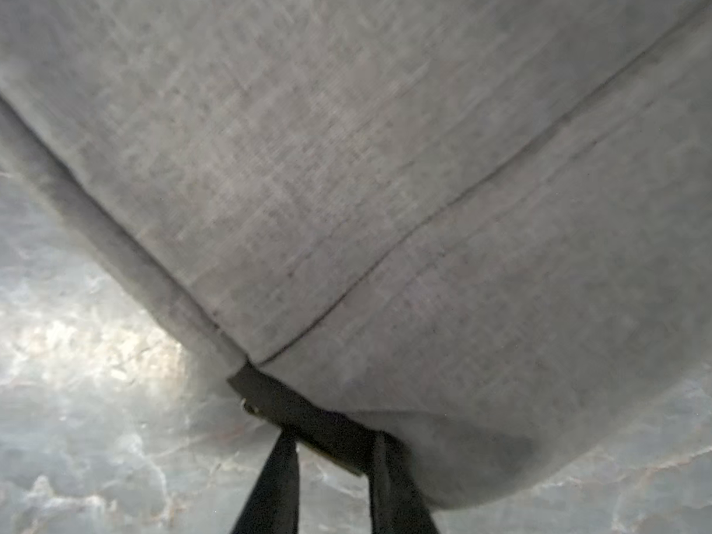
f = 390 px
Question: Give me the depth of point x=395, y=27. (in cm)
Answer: 7.7

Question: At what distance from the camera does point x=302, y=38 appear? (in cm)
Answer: 7.4

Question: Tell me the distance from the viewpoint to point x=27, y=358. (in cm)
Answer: 9.2

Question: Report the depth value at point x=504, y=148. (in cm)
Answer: 8.8

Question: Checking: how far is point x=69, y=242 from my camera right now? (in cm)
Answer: 8.6

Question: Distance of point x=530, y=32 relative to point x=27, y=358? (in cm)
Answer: 13.5

